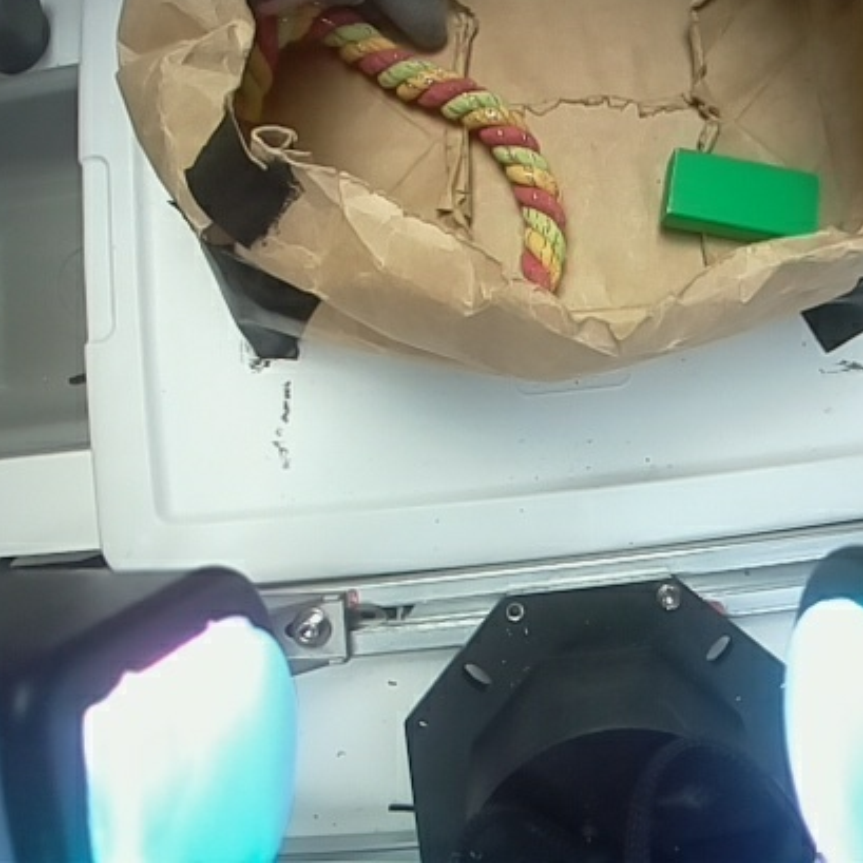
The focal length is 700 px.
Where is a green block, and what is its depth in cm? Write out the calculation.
Position in the image: (741, 195)
Opposite edges: (665, 187), (819, 213)
Span in the image = √((819 − 665)² + (213 − 187)²) = 156 px
Real span ≈ 6.4 cm
Depth = focal length × real span ÷ span in the image = 700 × 6.4 ÷ 156 = 28.7 cm
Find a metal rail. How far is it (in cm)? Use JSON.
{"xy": [760, 558], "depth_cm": 28.1}
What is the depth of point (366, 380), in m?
0.29
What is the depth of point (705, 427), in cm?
28.7
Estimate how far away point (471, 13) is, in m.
0.30
